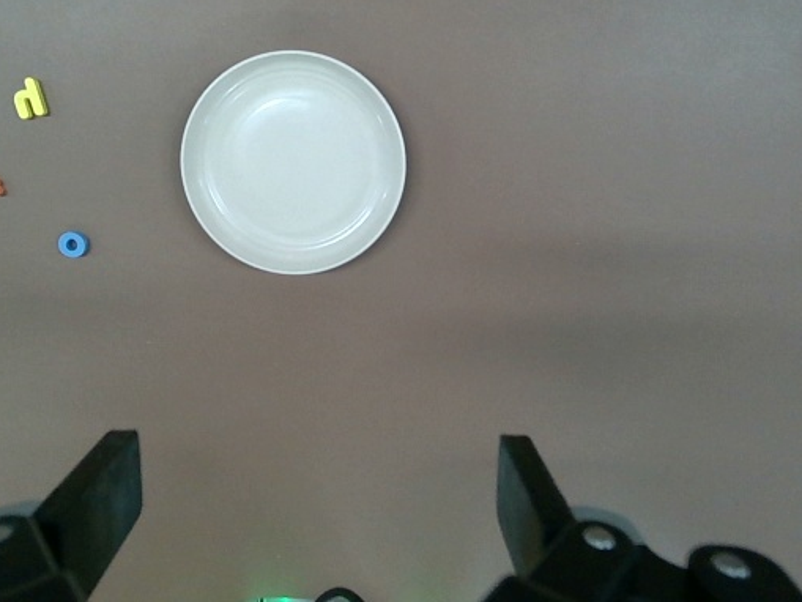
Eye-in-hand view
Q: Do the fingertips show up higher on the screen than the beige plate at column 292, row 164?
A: no
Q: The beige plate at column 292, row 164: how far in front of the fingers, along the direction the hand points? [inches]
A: 16.0 inches
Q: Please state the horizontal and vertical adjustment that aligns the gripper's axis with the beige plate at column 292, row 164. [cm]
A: left by 5.2 centimetres and up by 7.0 centimetres
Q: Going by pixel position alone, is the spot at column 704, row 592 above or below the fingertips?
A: below
